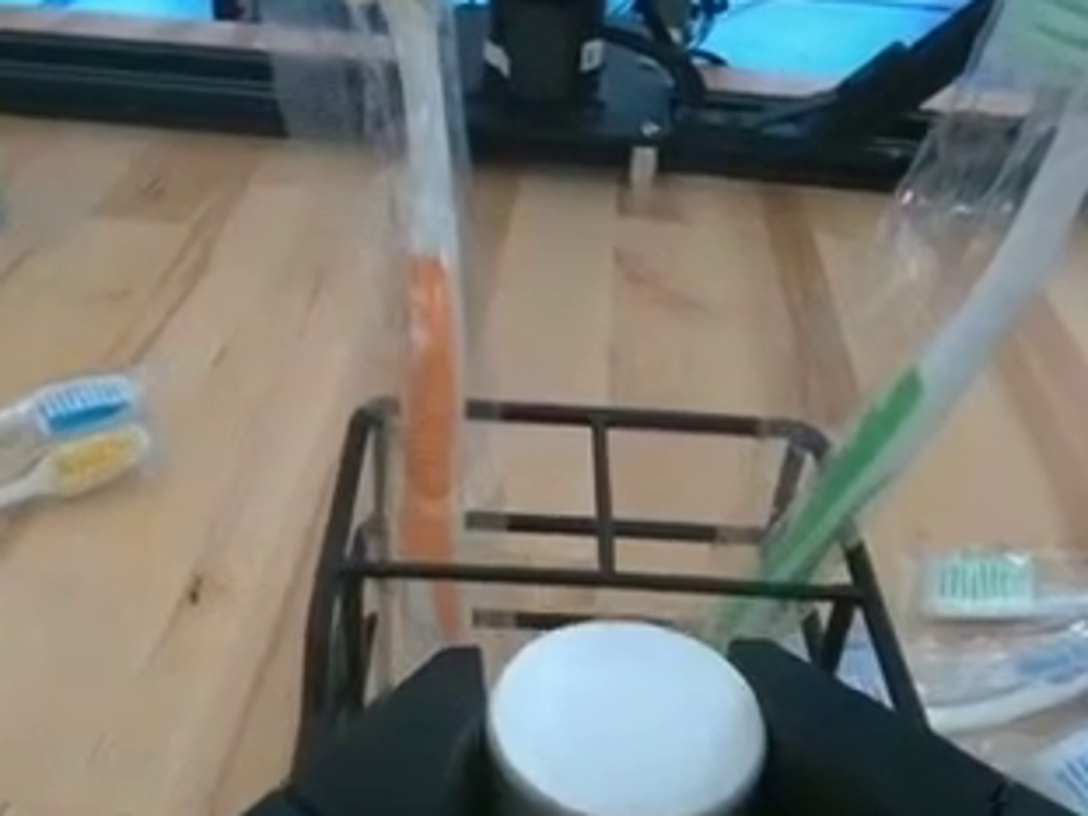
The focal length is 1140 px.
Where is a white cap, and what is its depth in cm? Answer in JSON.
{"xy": [624, 712], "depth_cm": 9.1}
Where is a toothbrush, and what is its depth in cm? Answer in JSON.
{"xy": [71, 408], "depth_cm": 33.2}
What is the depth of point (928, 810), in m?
0.07
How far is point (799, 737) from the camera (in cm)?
8.5
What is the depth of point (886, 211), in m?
0.52
